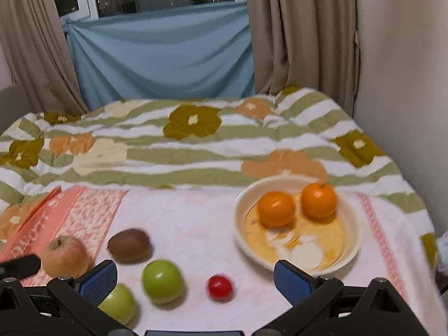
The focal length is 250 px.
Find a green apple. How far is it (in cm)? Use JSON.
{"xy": [162, 279], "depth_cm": 28.0}
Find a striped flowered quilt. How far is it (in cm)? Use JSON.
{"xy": [196, 144], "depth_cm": 93.2}
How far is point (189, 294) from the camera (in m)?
0.308
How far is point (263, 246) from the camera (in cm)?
34.3
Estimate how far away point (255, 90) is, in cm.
134.6
